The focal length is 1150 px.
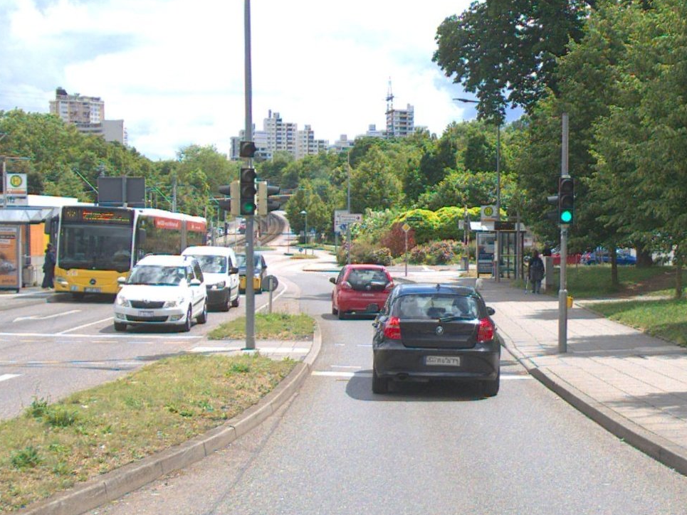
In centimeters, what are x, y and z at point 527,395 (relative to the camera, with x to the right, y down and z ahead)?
(250, 179, 1548)

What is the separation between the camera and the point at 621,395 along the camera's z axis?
13.8m

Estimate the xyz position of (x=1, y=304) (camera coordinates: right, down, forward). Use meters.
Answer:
(-9.75, 1.31, 34.21)

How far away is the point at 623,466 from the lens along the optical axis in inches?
383

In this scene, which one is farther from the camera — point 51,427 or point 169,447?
point 51,427

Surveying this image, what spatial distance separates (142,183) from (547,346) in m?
38.7

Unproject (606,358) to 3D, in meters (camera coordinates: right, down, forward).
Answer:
(4.58, 1.68, 19.74)

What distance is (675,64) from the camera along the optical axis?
75.2ft

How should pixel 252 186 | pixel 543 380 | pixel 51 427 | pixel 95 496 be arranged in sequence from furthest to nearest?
pixel 252 186 → pixel 543 380 → pixel 51 427 → pixel 95 496

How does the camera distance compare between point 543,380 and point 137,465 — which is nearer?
point 137,465

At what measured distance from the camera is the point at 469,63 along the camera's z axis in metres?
51.0

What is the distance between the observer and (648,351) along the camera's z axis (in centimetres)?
2053

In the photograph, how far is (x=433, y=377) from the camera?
14.2 m

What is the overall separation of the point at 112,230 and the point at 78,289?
2.05 m

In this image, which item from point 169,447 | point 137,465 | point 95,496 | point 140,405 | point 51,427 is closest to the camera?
point 95,496

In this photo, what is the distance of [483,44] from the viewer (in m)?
50.3

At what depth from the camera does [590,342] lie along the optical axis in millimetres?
22476

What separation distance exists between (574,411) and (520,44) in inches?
1530

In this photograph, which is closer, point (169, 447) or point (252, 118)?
point (169, 447)

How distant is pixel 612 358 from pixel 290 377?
6488 millimetres

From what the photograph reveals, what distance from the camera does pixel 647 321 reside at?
25.9 m

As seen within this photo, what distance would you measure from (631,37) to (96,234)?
57.9 ft

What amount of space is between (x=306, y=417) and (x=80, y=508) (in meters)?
5.67
